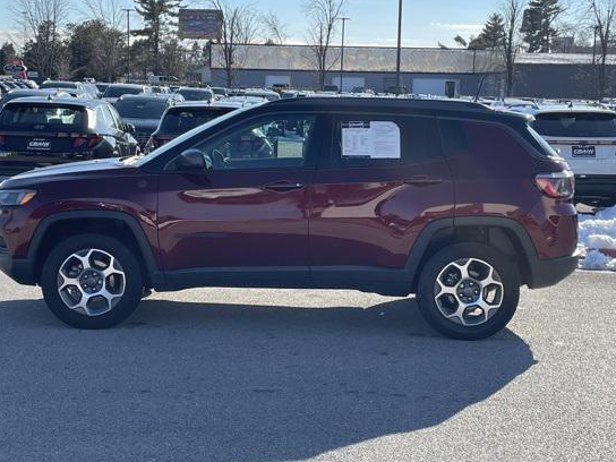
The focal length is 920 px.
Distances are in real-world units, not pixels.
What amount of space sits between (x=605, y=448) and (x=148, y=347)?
3.33 metres

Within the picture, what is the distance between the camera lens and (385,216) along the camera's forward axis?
22.9ft

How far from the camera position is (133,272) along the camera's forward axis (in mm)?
7092

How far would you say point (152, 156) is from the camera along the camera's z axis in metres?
7.22

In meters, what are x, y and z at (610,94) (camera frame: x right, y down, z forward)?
(20.87, -9.41, 63.70)

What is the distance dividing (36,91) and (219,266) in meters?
18.2

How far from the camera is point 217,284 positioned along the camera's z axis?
7.12 meters

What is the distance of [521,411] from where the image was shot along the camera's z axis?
5.58m

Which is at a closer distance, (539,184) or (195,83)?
(539,184)

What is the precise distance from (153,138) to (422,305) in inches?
316

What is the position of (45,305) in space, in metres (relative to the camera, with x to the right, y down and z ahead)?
(-2.29, 0.65, 7.96)

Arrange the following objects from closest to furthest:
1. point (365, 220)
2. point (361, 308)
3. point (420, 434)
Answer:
point (420, 434)
point (365, 220)
point (361, 308)

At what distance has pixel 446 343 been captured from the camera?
7.10 m

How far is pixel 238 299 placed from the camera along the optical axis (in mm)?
8411

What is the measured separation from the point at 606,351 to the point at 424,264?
1.50 metres

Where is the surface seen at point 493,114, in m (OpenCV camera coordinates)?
(1.46, -0.91, 7.26)

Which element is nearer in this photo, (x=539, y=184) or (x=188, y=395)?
(x=188, y=395)

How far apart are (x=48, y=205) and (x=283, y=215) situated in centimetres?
183

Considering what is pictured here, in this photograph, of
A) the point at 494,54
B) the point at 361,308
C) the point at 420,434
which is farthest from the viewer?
the point at 494,54

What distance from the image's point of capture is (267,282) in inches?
280

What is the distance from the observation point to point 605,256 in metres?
10.6

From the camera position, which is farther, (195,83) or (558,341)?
(195,83)

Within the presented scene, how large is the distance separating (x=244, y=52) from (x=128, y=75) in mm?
9587
